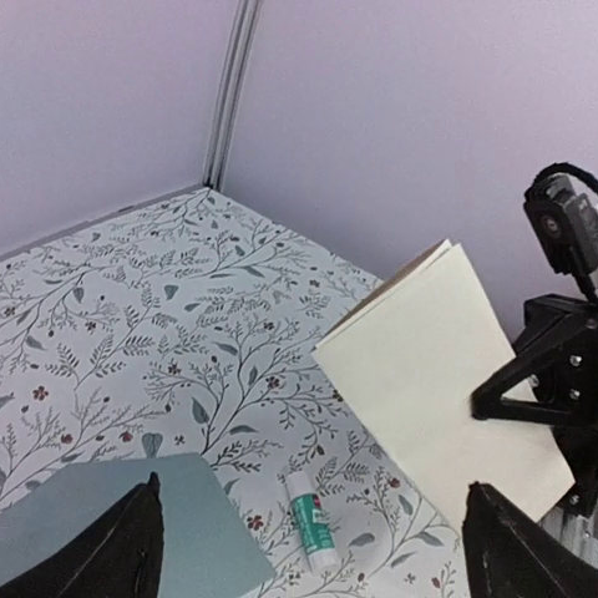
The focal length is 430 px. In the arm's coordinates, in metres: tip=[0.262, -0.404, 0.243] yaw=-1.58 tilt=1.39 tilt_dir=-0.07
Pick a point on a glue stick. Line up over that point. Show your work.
Glue stick: pixel (317, 538)
Going straight down, the gripper lands: below the picture
Offset right in the picture ≈ 0.069 m
Offset up in the picture ≈ 0.081 m
Picture right, in the arm's axes = (cos(yaw), sin(yaw)) = (cos(-1.58), sin(-1.58)) = (-0.009, -1.000)
Picture up, in the arm's axes = (-sin(yaw), cos(yaw)) = (1.000, -0.009)
Move = offset right × picture right + offset up × picture up = 0.069 × (-0.009, -1.000) + 0.081 × (1.000, -0.009) = (0.080, -0.070) m
Goal = tip + move = (0.262, -0.404) + (0.080, -0.070) = (0.342, -0.474) m
Length of the move = √(0.080² + (-0.070)²) = 0.106 m
Lined up already (within 0.02 m)? 0.106 ≥ 0.02, so no
